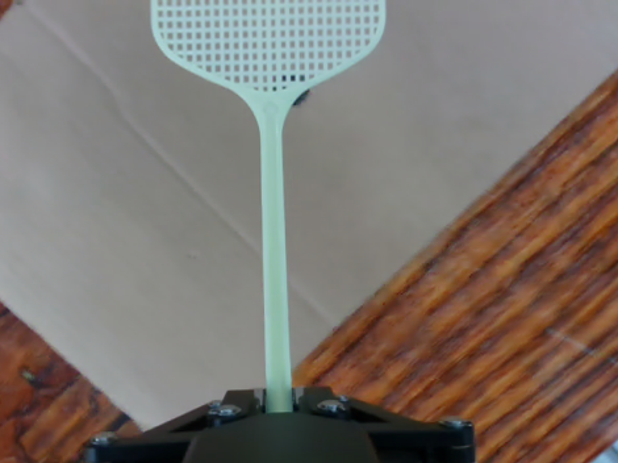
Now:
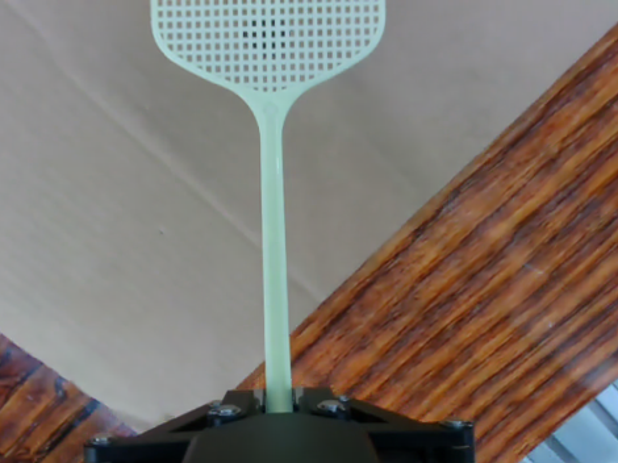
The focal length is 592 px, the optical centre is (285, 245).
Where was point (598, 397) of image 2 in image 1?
[615, 445]
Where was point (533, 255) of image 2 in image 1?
[540, 294]
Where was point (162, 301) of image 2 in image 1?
[190, 321]
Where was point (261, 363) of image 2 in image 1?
hidden
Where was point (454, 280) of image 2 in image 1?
[463, 315]
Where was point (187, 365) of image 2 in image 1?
[210, 383]
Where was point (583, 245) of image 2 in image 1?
[589, 285]
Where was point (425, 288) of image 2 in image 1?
[435, 321]
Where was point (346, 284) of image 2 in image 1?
[360, 314]
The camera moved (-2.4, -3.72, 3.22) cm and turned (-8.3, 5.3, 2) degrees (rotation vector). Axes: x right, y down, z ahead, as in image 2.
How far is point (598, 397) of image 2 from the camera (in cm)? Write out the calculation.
Match in image 1: (615, 445)
Lens distortion: small
Without the rotation = (615, 445) rotated by (8.3, -5.3, -2) degrees = (541, 337)
Shift in y = 337 - 397 = -60 px
Pixels from centre = 337 - 245 = 92 px
Depth = (focal length * move down - pixels from centre * move ahead) / shift = (592 * (-3.72) - 92 * 3.22) / (-60) = (-2202.24 - 296.24) / (-60) = -2498.48 / (-60) = 41.6 cm
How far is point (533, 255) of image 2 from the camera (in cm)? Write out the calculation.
Match in image 1: (540, 294)
Lens distortion: small
Without the rotation = (540, 294) rotated by (8.3, -5.3, -2) degrees = (477, 200)
Shift in x = 477 - 533 = -56 px
Pixels from centre = 477 - 285 = 192 px
Depth = (focal length * move right - pixels from centre * move ahead) / shift = (592 * (-2.4) - 192 * 3.22) / (-56) = (-1420.8 - 618.24) / (-56) = -2039.04 / (-56) = 36.4 cm
